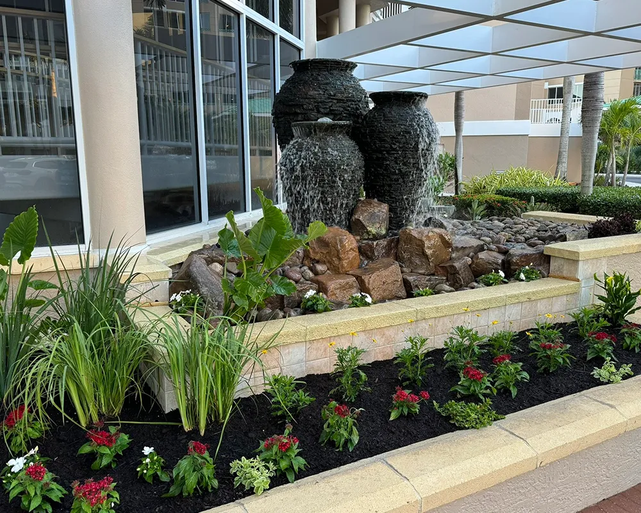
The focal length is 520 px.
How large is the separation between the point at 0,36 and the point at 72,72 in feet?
2.11

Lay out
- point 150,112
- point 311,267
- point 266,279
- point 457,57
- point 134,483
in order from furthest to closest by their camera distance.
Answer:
point 457,57 → point 150,112 → point 311,267 → point 266,279 → point 134,483

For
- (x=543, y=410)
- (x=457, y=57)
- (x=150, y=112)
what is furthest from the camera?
(x=457, y=57)

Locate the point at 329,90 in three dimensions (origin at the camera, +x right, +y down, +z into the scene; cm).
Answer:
(10, -183, 570)

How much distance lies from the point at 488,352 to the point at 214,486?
2.42 m

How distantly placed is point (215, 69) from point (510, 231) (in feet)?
15.3

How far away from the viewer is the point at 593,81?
465 inches

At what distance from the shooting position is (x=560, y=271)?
4.82 metres

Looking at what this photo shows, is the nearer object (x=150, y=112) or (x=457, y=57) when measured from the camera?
(x=150, y=112)

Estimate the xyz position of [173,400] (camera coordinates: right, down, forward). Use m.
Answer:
(-0.86, 0.84, 3.02)

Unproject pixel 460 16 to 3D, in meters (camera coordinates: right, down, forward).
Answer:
(2.08, -3.56, 7.66)

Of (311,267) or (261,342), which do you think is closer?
(261,342)

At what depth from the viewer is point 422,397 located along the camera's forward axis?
3.06 metres

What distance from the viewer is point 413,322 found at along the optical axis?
12.7 ft

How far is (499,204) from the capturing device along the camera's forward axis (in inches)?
401

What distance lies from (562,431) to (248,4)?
7.89 m

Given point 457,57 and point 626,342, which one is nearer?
point 626,342

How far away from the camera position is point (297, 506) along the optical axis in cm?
214

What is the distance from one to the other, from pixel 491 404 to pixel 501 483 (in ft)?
2.25

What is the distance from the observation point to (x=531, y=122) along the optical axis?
2591 centimetres

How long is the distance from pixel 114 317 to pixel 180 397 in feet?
2.51

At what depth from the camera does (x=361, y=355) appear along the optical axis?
3709 mm

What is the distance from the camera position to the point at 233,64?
25.9 feet
